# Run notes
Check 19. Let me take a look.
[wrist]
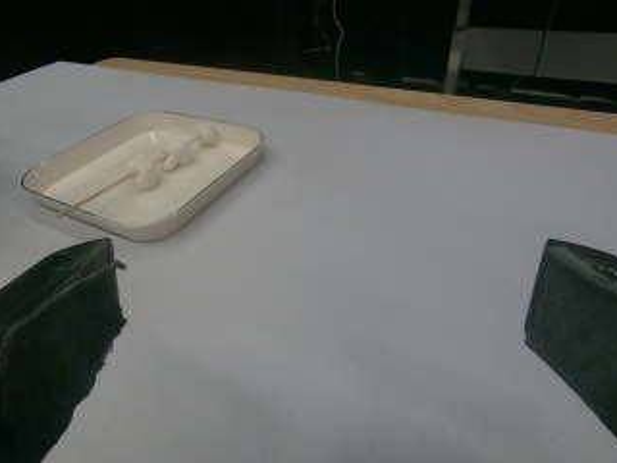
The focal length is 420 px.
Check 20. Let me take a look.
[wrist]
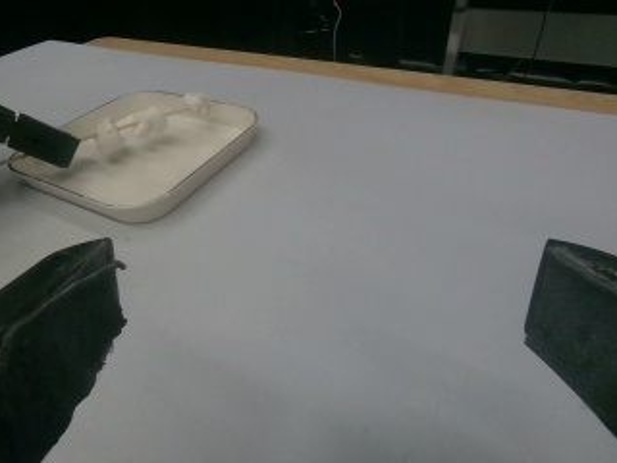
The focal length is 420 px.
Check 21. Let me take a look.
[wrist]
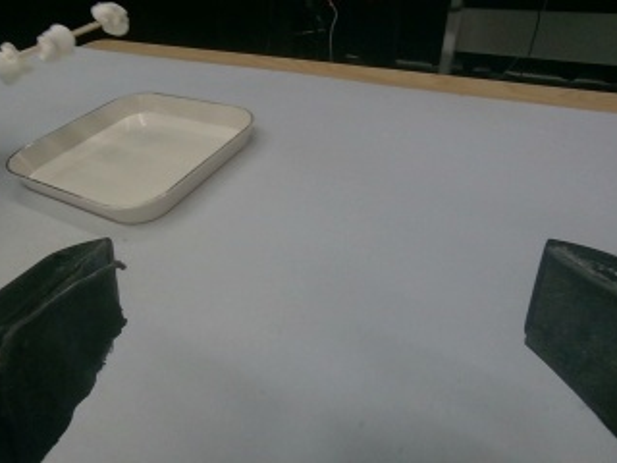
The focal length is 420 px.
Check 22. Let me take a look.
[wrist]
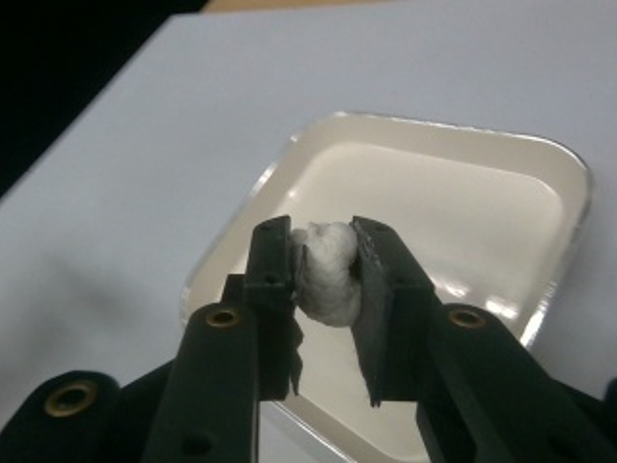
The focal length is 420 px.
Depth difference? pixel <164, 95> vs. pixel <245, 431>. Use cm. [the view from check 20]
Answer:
21.2 cm
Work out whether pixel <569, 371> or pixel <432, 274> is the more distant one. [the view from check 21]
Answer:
Pixel <432, 274>
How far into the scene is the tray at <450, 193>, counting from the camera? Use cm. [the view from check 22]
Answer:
20.6 cm
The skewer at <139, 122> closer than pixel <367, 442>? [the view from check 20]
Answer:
No
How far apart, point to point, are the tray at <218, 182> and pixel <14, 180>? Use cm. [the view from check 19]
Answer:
19.2 cm
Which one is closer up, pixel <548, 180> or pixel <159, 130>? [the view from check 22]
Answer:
Pixel <548, 180>
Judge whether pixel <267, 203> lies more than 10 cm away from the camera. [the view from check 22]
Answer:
Yes
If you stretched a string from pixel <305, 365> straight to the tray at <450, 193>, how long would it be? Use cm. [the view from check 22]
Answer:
10.5 cm
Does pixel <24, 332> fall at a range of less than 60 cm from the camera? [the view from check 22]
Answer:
Yes
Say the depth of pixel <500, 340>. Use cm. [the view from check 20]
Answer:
19.0 cm
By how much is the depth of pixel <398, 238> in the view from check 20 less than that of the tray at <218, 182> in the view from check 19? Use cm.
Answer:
4.8 cm
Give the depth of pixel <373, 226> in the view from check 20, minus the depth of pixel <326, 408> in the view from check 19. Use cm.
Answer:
7.6 cm
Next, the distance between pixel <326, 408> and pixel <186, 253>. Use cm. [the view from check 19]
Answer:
13.1 cm
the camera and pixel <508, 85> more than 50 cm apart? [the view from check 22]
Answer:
No
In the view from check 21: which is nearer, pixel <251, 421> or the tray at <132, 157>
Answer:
Pixel <251, 421>
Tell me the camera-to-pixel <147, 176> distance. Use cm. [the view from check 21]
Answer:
30.3 cm
